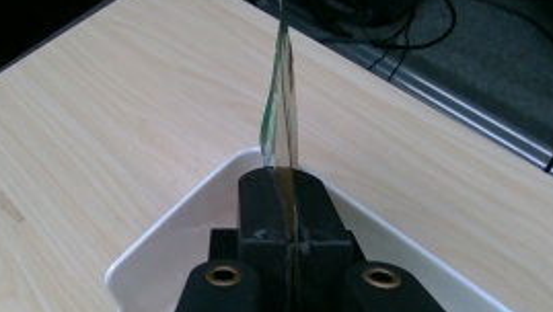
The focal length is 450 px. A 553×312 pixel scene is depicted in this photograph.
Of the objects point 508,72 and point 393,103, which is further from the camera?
point 508,72

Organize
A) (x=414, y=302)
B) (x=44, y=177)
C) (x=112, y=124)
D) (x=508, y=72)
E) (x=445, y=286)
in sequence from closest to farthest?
(x=414, y=302) → (x=445, y=286) → (x=44, y=177) → (x=112, y=124) → (x=508, y=72)

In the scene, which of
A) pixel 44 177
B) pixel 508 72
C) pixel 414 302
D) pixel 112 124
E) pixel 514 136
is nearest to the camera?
pixel 414 302

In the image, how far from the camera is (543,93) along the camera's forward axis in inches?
48.96

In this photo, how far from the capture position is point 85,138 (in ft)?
1.24

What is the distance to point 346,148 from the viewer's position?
0.38 metres

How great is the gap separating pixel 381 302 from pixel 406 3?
55.34 inches

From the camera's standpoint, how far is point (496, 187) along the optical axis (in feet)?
1.18

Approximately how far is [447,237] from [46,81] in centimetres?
38.0

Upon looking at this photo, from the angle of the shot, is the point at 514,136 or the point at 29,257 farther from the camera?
the point at 514,136

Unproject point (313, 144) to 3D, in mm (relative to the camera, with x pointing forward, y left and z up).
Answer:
(381, -30, 9)

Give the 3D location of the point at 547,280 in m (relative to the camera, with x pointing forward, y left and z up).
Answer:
(0.321, -0.184, -0.085)

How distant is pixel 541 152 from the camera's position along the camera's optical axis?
114.1cm

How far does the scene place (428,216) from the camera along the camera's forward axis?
1.135 feet

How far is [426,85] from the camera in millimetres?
1260

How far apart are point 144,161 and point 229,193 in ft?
0.40

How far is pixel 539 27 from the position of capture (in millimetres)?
1375

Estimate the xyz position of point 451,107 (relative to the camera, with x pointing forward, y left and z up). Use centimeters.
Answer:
(121.5, -45.0, 12.5)

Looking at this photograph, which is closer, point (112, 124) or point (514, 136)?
point (112, 124)

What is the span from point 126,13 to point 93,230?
0.26 m

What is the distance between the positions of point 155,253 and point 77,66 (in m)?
0.27

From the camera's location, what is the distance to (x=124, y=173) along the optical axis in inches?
14.16

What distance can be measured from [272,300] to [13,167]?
0.36 m
